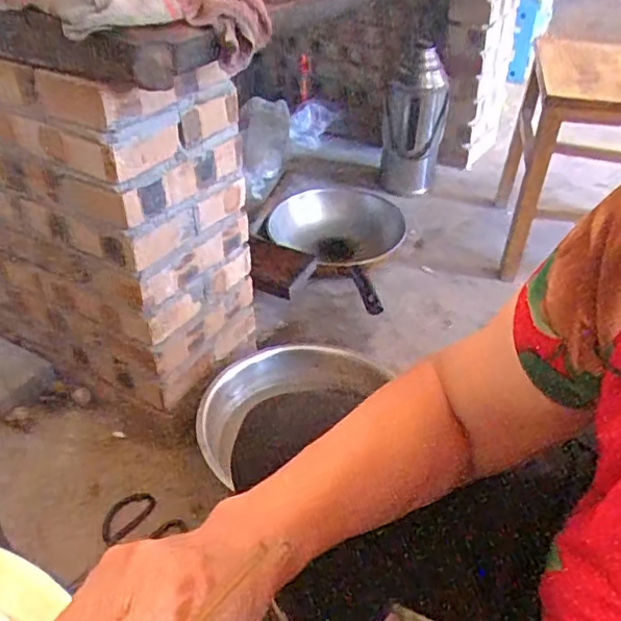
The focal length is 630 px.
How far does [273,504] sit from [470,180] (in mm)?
1734

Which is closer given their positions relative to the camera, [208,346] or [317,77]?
[208,346]

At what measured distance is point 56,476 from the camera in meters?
0.968

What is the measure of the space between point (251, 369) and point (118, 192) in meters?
0.401

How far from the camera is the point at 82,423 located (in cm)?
107.4

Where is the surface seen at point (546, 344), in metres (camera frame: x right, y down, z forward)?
(0.124, 0.018, 0.331)

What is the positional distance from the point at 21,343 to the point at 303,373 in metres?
0.533

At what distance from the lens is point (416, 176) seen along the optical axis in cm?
168.4

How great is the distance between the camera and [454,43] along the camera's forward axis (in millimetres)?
1501

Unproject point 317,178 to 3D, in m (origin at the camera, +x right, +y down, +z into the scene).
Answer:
(0.018, -0.355, 1.693)

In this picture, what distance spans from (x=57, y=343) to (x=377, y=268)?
2.225 ft

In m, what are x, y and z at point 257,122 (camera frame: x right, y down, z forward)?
(-0.158, -0.566, 1.892)

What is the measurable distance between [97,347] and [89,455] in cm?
17.4

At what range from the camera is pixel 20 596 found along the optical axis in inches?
13.61

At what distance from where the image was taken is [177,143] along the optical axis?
2.661 ft

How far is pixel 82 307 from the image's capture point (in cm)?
98.4

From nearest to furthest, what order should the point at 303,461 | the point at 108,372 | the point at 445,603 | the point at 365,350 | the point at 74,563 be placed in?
the point at 303,461, the point at 445,603, the point at 74,563, the point at 108,372, the point at 365,350

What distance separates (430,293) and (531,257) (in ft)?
0.918

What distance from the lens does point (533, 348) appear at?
0.337m

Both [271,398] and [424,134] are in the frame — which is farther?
[424,134]

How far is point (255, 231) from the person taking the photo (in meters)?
1.496

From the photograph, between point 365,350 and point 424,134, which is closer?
point 365,350

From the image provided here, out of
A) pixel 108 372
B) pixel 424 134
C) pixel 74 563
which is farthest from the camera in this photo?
pixel 424 134
